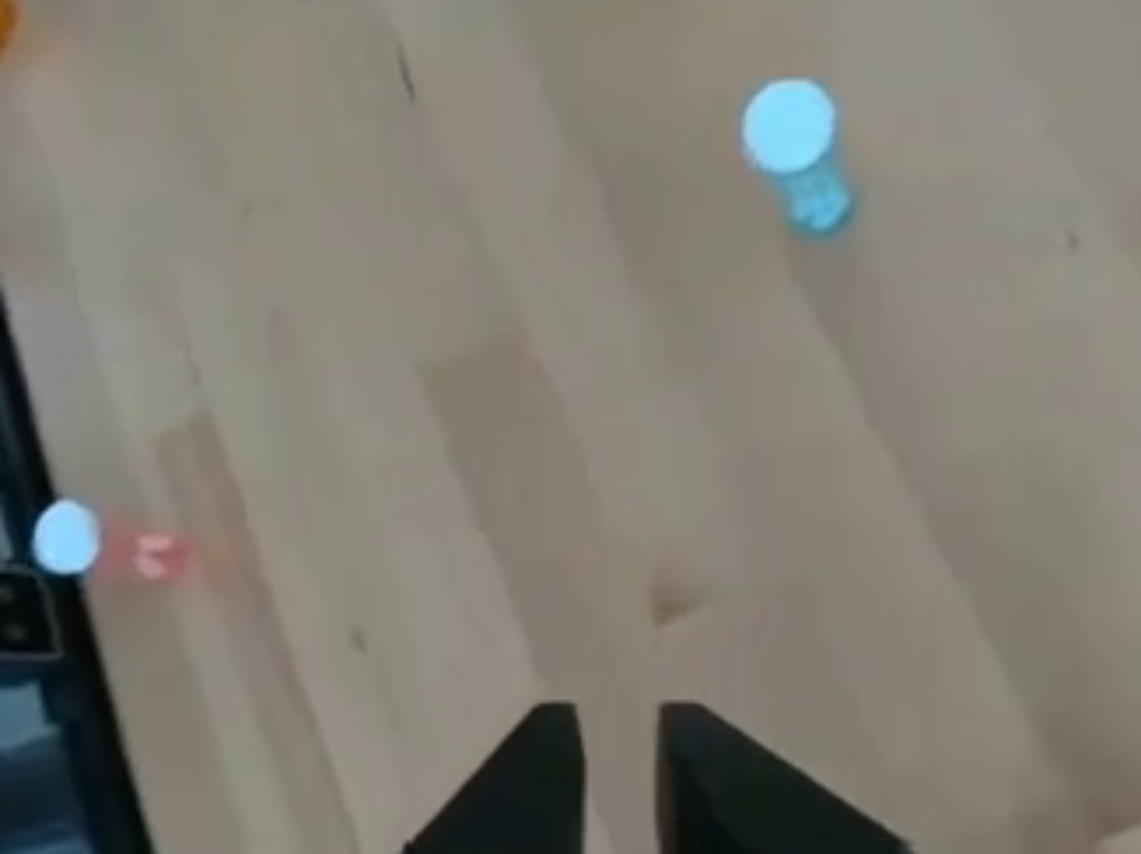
For a 4 centimetres opening, is the white cap located at [792, 110] narrow enough?
a: Yes
b: No
a
How far does the camera sit from the white cap located at [792, 110]?
a: 33.7 centimetres
b: 72.4 centimetres
a
